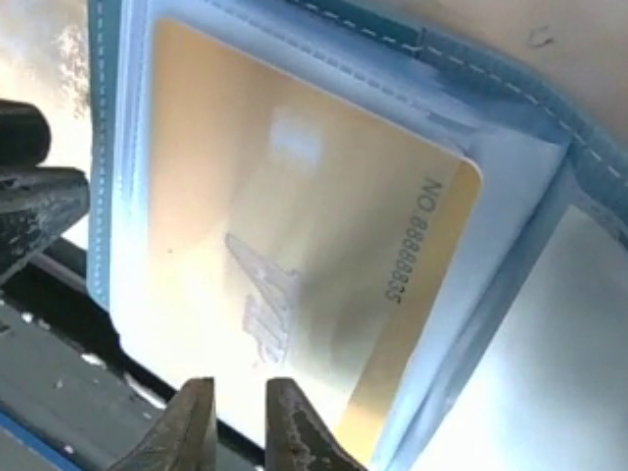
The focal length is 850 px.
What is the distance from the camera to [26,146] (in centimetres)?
16.0

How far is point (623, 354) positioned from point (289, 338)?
60 mm

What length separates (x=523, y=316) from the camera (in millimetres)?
124

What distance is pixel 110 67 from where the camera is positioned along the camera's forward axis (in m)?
0.143

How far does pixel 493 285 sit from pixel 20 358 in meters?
0.170

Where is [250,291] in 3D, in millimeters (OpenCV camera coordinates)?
(-12, 10, 151)

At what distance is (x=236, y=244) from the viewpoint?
147 mm

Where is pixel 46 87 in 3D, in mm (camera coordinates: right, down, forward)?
(-55, -30, 172)

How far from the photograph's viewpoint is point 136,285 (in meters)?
0.169

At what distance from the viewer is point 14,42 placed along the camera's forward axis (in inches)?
6.67

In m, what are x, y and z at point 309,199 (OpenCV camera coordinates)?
(-0.001, -0.005, 0.132)

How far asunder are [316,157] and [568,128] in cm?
3.6

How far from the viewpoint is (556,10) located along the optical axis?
10.9 cm

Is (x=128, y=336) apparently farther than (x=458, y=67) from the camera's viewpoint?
Yes

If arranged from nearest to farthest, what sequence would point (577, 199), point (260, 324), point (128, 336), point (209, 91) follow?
1. point (577, 199)
2. point (209, 91)
3. point (260, 324)
4. point (128, 336)

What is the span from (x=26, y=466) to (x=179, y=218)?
173 mm

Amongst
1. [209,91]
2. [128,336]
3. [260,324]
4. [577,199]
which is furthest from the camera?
[128,336]

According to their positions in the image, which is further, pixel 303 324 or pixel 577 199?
pixel 303 324

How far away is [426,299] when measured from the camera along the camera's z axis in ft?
0.429

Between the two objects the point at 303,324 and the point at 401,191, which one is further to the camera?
the point at 303,324

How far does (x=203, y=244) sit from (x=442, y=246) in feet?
0.154

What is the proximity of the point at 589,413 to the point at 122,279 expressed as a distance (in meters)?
0.094

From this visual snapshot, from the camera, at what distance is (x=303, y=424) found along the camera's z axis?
0.116 m
